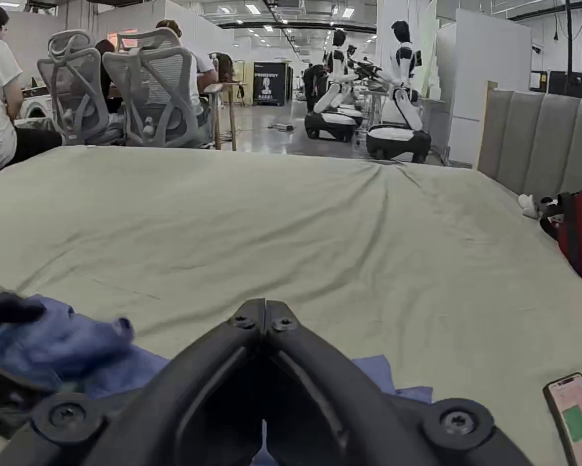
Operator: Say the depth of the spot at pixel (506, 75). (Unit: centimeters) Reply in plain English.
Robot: In camera coordinates, the spot at pixel (506, 75) has a depth of 215.1 centimeters.
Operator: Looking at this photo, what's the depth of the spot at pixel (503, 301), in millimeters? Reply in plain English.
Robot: From the lens, the spot at pixel (503, 301) is about 365 millimeters away.
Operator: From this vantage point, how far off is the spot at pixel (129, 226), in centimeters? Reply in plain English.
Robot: In camera coordinates, the spot at pixel (129, 226) has a depth of 50.3 centimeters.
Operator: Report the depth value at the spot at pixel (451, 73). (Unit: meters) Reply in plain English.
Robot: Seen from the camera, the spot at pixel (451, 73) lies at a depth of 2.452 meters.
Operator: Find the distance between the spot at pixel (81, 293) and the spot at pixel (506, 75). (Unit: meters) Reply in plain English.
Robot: From the spot at pixel (81, 293) to the spot at pixel (506, 75) it is 3.656 meters.
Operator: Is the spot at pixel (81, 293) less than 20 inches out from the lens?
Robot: Yes.
